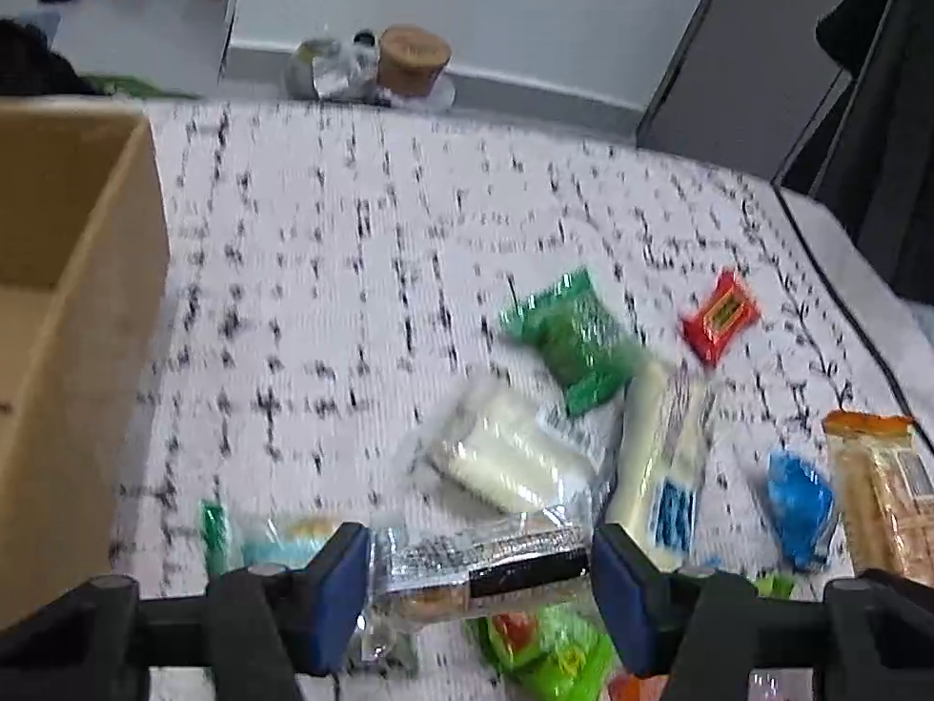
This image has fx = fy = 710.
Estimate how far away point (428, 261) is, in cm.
36.0
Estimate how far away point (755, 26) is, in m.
1.161
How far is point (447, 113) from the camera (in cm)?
138.7
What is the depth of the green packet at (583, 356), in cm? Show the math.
Actual size ≈ 6.1 cm
Endpoints: (537, 291), (613, 398)
Size in the image = √((613 - 537)² + (398 - 291)²) = 131 px
Distance = focal length · actual size / size in the image = 710 · 6.1 / 131 = 33.1 cm
